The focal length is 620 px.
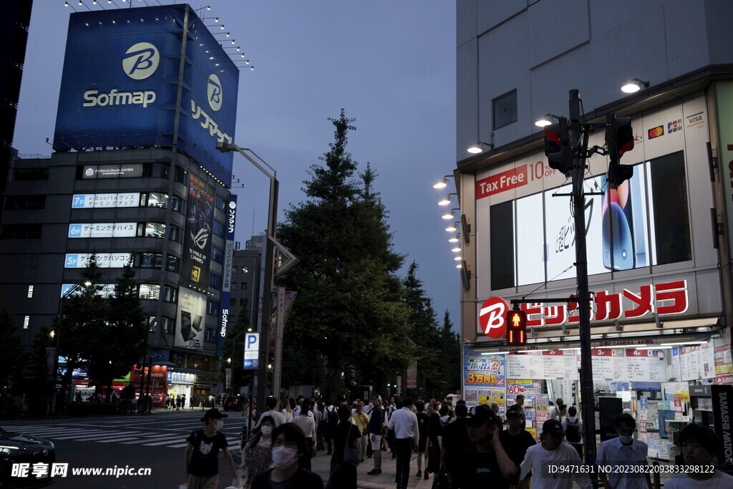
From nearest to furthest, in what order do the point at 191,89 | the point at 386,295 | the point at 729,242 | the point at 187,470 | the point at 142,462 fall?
the point at 187,470 → the point at 729,242 → the point at 142,462 → the point at 386,295 → the point at 191,89

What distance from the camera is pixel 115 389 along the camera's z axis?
69.3 m

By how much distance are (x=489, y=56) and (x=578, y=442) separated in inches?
572

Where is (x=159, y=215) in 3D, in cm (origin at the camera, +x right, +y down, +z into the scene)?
(-2333, -332, 6981)

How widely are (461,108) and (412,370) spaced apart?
15162mm

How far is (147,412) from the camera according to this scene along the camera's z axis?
53344mm

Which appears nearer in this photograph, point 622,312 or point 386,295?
point 622,312

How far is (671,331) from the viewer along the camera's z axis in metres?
15.0

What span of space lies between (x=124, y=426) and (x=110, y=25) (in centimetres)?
5915

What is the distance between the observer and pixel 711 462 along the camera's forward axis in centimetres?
451

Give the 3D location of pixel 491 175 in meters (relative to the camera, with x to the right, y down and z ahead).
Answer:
(4.29, -2.38, 21.22)

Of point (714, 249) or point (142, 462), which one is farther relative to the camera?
point (142, 462)

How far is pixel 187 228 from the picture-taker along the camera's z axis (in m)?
73.5

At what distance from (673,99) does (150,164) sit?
64.2 meters

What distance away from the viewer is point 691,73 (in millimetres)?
15070

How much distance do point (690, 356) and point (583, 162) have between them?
6967 millimetres

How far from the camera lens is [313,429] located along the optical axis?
14648 mm

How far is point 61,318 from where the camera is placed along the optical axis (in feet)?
143

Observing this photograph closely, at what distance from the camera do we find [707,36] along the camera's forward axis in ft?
49.6

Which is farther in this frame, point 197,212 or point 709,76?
point 197,212

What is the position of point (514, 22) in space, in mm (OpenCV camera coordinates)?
(5049, -7579, 21109)

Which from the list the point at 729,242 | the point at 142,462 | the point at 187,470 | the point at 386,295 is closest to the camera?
the point at 187,470

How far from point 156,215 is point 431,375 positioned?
35619 mm
